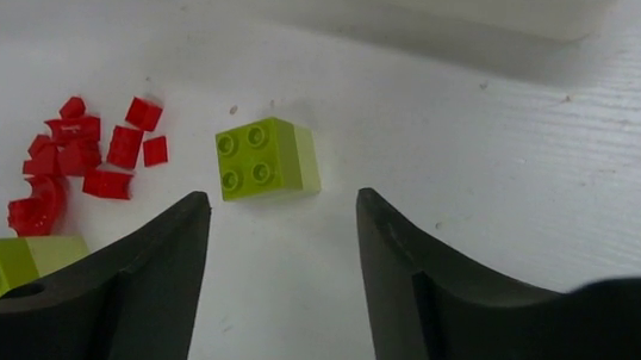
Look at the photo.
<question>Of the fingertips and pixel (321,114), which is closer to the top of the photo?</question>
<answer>pixel (321,114)</answer>
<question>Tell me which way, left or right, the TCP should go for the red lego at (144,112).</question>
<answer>left</answer>
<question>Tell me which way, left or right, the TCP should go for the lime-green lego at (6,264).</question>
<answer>left</answer>
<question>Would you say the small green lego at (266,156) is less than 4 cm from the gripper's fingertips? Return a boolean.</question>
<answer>false</answer>
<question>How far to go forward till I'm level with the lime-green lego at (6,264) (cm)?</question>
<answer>2.7 cm</answer>
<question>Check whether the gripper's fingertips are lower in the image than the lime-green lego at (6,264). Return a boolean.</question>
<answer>false</answer>
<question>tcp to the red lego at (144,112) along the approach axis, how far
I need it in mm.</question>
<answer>109 mm</answer>
